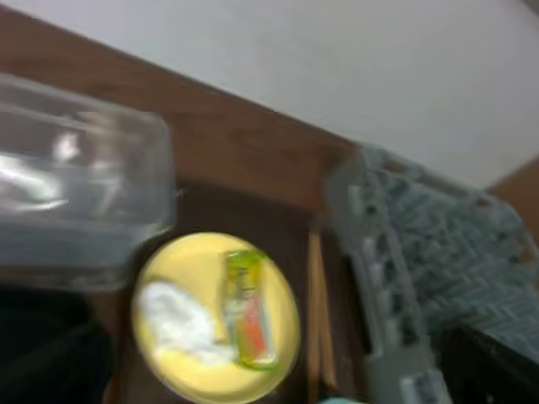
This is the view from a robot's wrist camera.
How much should the claw move across and up or down to aim at the yellow plate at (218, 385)? Roughly is fine.
Left 6 cm, then down 25 cm
How far ahead along the tool axis is the yellow plate from the TCP? Roughly is fine.
19 cm
